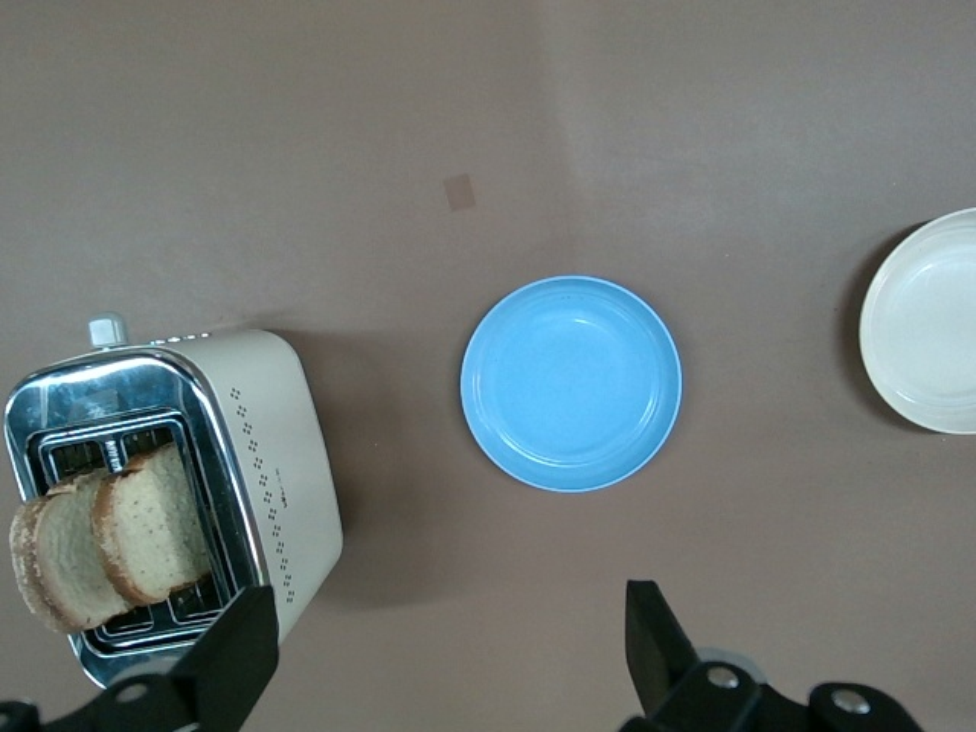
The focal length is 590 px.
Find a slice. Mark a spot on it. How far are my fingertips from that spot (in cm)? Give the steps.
Where the fingertips would meet: at (455, 595), depth ≈ 16.4 cm
Slice: at (150, 540), depth ≈ 38.4 cm
Forward = object depth − fingertip depth = 38.4 − 16.4 = 22.0 cm
Right of the fingertips ≈ -21.5 cm
Down from the fingertips ≈ 4.8 cm
Straight-line distance = √(forward² + right² + down²) = √(22.0² + (-21.5)² + 4.8²) = 31.1 cm
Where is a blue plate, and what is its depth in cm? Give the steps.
Pixel: (571, 372)
Edges: (461, 384), (680, 384)
Apparent size = 680 − 461 = 219 px
Physical size ≈ 19.9 cm
Depth = focal length × physical size ÷ apparent size = 590 × 19.9 ÷ 219 = 53.6 cm
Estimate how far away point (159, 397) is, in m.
0.386
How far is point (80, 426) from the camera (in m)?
0.393
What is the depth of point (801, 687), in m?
0.591
